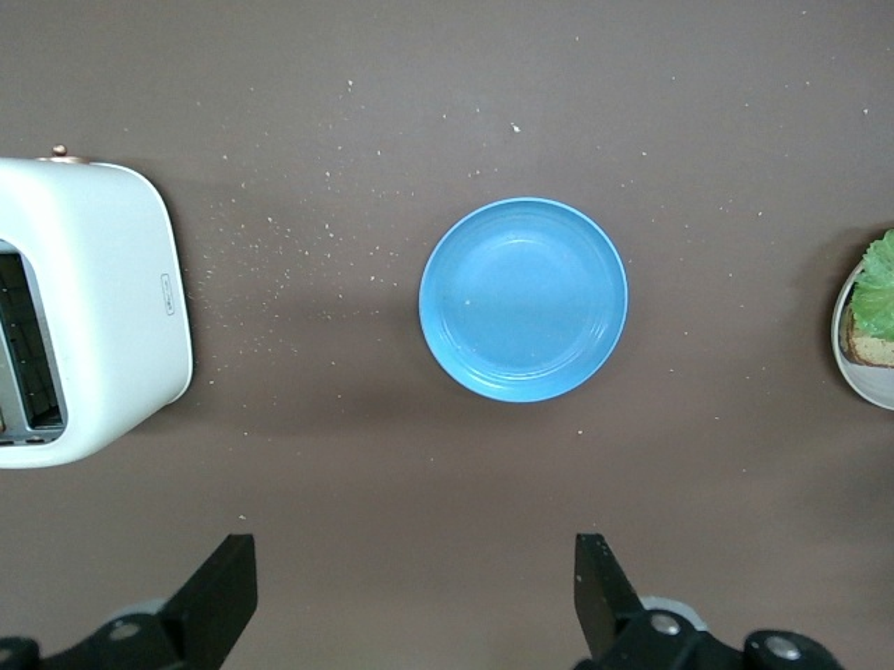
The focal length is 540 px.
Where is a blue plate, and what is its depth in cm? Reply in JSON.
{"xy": [523, 292], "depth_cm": 52.8}
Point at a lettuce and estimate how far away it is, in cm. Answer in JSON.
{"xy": [873, 289], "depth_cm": 50.3}
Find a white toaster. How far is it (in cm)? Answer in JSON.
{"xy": [94, 341], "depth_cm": 38.5}
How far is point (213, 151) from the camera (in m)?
0.497
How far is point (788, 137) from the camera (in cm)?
50.4
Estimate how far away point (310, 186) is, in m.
0.507
